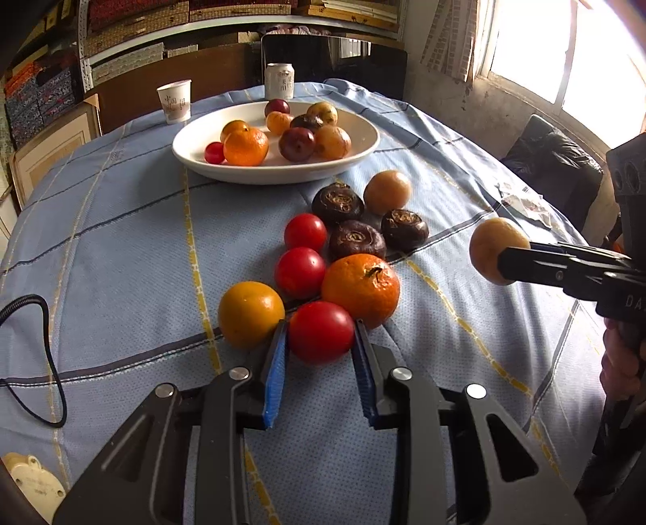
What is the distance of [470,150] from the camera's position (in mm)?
367

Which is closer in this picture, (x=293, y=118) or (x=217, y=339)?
(x=217, y=339)

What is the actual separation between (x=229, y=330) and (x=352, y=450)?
0.289ft

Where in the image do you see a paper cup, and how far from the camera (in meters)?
[175,101], 0.338 meters

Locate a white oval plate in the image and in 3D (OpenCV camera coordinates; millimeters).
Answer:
(275,174), at (-37, -76, 195)

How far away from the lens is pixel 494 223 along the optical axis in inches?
4.85

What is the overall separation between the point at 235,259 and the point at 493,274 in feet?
0.58

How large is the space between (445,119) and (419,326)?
165.7cm

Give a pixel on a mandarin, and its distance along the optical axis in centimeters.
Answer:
(360, 289), 12.6 centimeters

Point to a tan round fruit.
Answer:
(386, 192)

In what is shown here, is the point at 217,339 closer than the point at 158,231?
Yes

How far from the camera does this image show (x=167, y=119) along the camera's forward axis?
0.37m

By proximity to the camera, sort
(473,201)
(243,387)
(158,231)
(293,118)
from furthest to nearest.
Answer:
(293,118) > (473,201) > (158,231) > (243,387)

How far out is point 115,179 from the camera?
240 millimetres

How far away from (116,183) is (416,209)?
1.221 ft

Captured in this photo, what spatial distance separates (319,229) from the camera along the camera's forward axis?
16.9 centimetres

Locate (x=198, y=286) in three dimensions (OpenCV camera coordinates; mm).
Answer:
(-85, 14, 159)

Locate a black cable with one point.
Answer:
(49, 355)

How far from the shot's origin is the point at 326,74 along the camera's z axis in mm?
1936

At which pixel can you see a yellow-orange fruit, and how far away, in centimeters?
(251, 314), 11.6 centimeters

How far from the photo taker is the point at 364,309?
0.13m

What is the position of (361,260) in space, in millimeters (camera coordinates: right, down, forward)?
(24, -3, 137)

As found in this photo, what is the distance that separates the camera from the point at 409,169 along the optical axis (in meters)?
0.29
